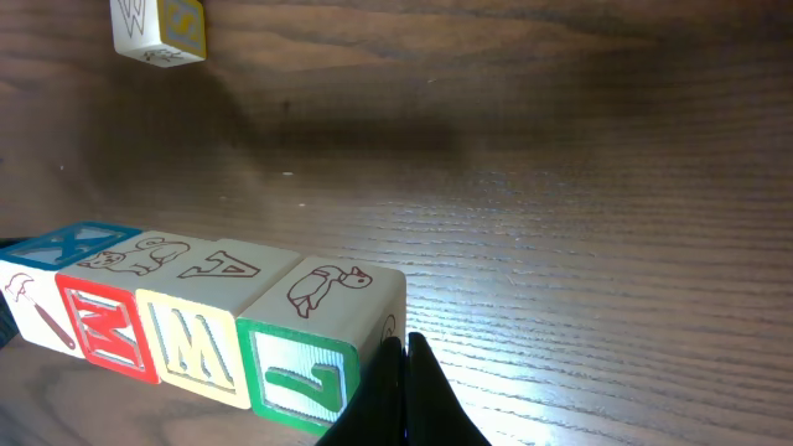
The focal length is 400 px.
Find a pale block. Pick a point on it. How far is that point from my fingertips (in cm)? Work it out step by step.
Where the fingertips would meet: at (392, 369), depth ~ 9.5 cm
Pale block: at (191, 304), depth ~ 9.2 cm
Ahead = object depth - fingertip depth = 9.2 - 9.5 = -0.3 cm
Right of the fingertips ~ -4.6 cm
Down from the fingertips ~ -1.6 cm
Total distance = sqrt(ahead**2 + right**2 + down**2) = sqrt((-0.3)**2 + (-4.6)**2 + (-1.6)**2) = 4.9 cm
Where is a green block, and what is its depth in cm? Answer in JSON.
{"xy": [301, 364], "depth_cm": 8.5}
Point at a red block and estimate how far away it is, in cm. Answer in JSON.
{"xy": [100, 304], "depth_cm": 10.3}
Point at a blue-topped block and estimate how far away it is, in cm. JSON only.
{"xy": [51, 252], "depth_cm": 11.9}
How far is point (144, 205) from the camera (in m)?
0.24
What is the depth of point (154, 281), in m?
0.10
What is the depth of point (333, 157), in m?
0.20
